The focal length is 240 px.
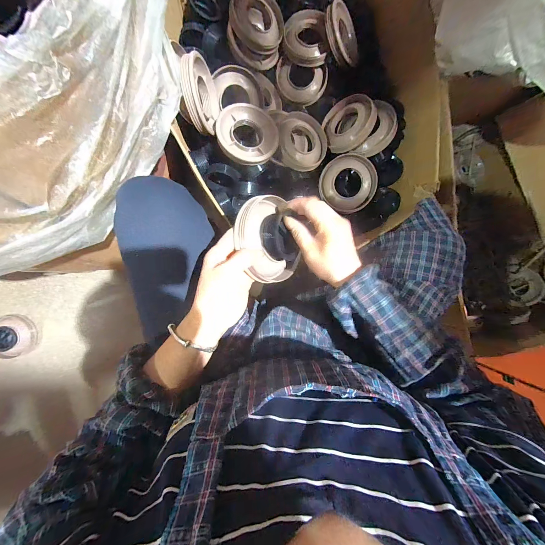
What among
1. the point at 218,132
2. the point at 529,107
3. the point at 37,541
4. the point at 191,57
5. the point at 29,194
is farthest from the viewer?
the point at 529,107

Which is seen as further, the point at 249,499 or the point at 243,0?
the point at 243,0

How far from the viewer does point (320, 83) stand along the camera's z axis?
0.608m

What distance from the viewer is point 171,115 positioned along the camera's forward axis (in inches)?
16.07

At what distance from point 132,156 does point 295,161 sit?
333 mm

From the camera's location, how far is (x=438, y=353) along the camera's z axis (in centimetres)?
29.4

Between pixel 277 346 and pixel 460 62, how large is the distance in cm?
60.3

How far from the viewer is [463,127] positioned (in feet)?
2.560

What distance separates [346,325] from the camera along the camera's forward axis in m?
0.340

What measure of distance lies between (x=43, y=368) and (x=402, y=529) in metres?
0.981

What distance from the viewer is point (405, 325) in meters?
0.308

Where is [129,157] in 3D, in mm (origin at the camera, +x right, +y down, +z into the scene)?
(-201, -162, 338)

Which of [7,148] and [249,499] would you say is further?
[7,148]

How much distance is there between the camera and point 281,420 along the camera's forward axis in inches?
8.22

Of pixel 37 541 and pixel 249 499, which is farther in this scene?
pixel 37 541

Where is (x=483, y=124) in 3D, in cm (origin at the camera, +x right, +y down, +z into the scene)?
(64.1, -45.1, 73.0)

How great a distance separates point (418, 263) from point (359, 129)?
1.116 feet

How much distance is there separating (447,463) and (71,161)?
464 mm

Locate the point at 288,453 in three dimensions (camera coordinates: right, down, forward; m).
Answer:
(0.012, 0.136, 0.180)

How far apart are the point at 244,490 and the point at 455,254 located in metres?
0.426

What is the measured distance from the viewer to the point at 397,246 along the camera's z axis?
42.0 cm

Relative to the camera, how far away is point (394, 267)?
1.342 ft

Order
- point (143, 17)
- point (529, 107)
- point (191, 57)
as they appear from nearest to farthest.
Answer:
1. point (143, 17)
2. point (191, 57)
3. point (529, 107)
